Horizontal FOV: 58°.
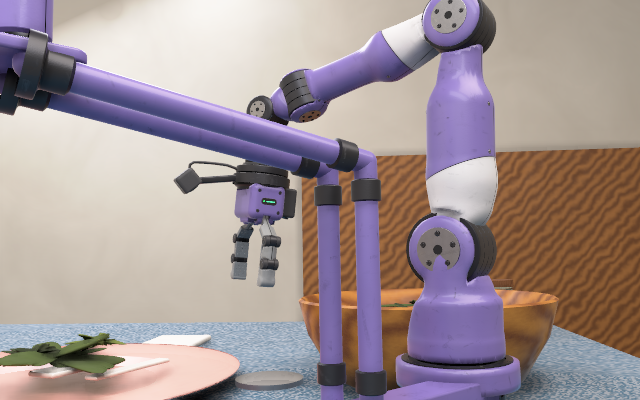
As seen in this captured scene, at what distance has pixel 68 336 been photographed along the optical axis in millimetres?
1530

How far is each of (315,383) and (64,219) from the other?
1.89 m

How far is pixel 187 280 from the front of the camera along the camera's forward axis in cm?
237.5

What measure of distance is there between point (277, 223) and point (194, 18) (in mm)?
965

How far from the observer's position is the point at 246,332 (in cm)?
154.2

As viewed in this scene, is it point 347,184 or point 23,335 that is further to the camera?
point 347,184

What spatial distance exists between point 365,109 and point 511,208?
27.98 inches

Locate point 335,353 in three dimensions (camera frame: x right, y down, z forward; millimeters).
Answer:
(12, 120, 447)

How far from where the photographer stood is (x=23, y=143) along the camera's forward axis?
8.178ft

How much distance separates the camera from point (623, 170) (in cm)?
223.9

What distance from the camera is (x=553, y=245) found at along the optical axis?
2235mm

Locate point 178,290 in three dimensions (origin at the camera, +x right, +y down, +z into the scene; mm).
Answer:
(-588, 376, 2374)

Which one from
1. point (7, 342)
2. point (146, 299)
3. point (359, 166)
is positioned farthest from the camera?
point (146, 299)

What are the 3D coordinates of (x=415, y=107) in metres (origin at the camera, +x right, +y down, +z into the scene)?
(0.395, -0.382, 2.362)

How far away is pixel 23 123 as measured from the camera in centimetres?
250.1

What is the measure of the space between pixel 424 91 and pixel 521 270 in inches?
32.19

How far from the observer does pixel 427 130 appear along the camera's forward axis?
0.58 metres

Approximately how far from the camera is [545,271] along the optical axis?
2.23m

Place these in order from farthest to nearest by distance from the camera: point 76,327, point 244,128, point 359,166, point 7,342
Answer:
1. point 76,327
2. point 7,342
3. point 359,166
4. point 244,128

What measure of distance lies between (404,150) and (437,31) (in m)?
1.79

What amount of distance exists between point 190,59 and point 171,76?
0.11 metres

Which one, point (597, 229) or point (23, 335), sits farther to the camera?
point (597, 229)

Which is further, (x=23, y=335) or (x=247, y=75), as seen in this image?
(x=247, y=75)
